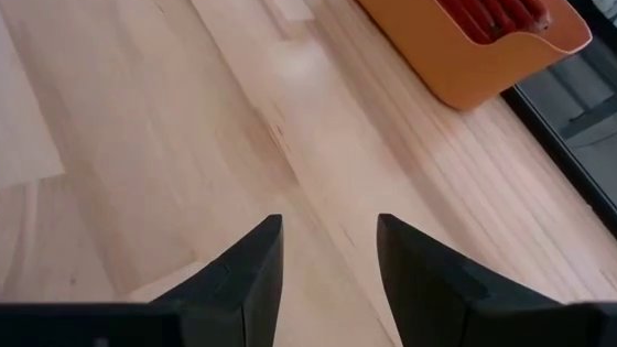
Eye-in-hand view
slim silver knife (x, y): not in this picture
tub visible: true
